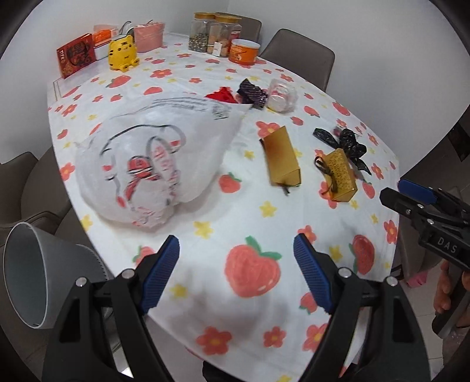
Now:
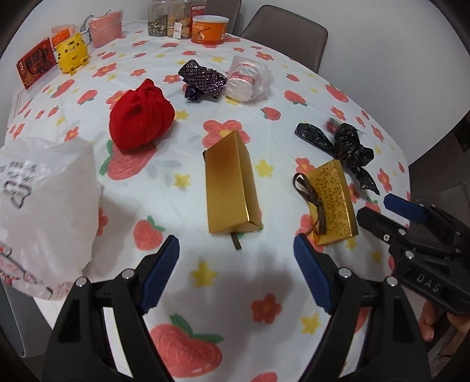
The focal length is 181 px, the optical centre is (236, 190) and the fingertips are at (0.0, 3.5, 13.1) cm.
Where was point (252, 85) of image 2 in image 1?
[286, 101]
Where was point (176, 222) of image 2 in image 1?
[248, 177]
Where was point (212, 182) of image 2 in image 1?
[272, 155]
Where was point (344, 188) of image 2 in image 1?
[347, 165]
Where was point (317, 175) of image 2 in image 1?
[329, 158]
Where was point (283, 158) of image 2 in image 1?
[307, 148]
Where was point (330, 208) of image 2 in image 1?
[338, 176]
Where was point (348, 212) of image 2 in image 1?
[350, 176]
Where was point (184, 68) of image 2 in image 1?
[242, 84]
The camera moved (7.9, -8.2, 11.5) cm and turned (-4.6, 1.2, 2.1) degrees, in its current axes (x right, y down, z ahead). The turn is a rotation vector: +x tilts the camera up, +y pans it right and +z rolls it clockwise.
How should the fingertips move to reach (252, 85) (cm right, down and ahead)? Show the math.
Match in image 1: (286, 101)
Lens distortion: too large to triangulate
Depth by eye ≈ 25.5 cm
Right of the camera ≈ 2.6 cm
Down from the camera ≈ -16.8 cm
From the fingertips = (right, down, depth) − fingertips = (2.6, -16.8, 25.5) − (0.0, 3.5, 13.1) = (2.6, -20.3, 12.4) cm
Between the fingers? no
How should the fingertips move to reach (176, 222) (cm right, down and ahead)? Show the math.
Match in image 1: (248, 177)
Lens distortion: small
Corrected for the turn = (248, 177) rotated by (4.6, -1.2, -2.1) degrees = (244, 162)
Parallax in x = 244 − 176 = 68 px
Pixels from centre = 244 − 236 = 8 px
Depth = (focal length × move right − pixels from centre × move ahead) ÷ parallax = (181 × 7.9 − 8 × 11.5) ÷ 68 = (1429.9 − 92) ÷ 68 = 1337.9 ÷ 68 = 19.7 cm
Right of the camera ≈ -6.9 cm
Down from the camera ≈ 3.7 cm
From the fingertips = (right, down, depth) − fingertips = (-6.9, 3.7, 19.7) − (0.0, 3.5, 13.1) = (-6.9, 0.2, 6.6) cm
Between the fingers? no
